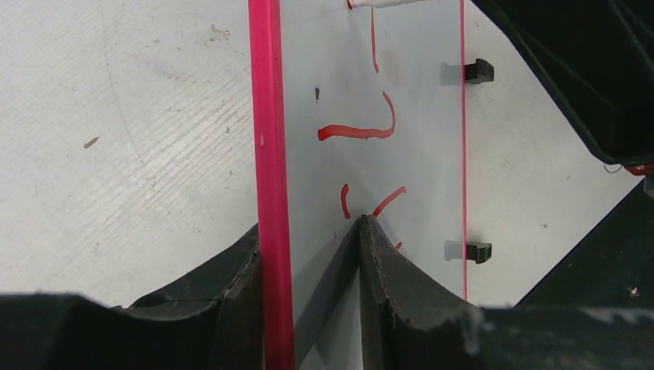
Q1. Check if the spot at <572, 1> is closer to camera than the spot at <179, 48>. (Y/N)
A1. Y

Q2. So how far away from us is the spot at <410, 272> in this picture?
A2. 3.6 in

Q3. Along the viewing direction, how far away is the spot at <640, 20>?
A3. 3.5 in

